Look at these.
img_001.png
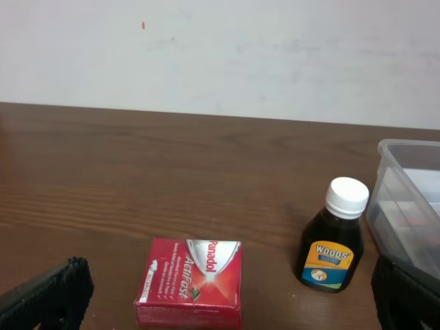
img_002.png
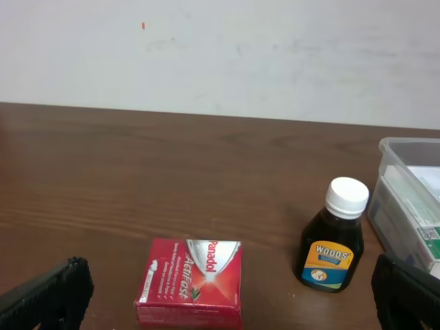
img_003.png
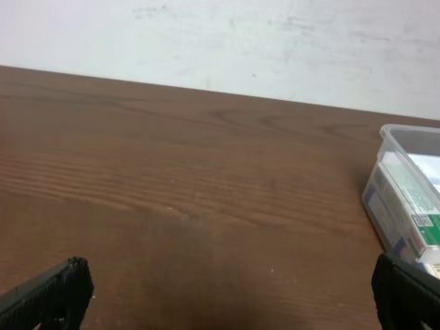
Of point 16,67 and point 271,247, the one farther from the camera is point 16,67.
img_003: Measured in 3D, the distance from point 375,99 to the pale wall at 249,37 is 0.283 m.
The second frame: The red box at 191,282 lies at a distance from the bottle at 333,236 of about 0.124 m.
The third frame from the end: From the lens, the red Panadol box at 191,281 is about 0.249 m away.
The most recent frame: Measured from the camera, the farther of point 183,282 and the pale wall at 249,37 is the pale wall at 249,37.
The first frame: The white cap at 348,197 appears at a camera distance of 0.225 m.
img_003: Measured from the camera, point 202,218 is 0.331 m away.
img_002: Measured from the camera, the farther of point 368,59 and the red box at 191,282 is point 368,59.
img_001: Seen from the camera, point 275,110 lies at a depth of 0.609 m.
